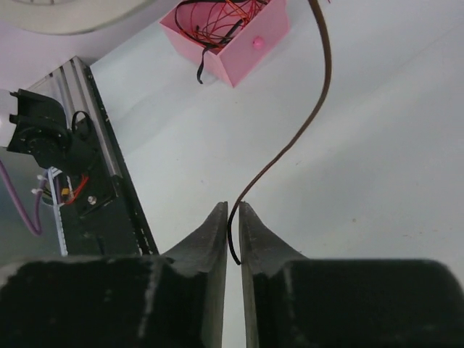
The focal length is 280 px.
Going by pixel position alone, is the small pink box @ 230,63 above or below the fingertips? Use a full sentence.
In the image, the small pink box @ 230,63 is above the fingertips.
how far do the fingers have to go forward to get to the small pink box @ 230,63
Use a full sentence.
Looking down the gripper's axis, the fingertips are behind the small pink box @ 230,63 by 0.333 meters.
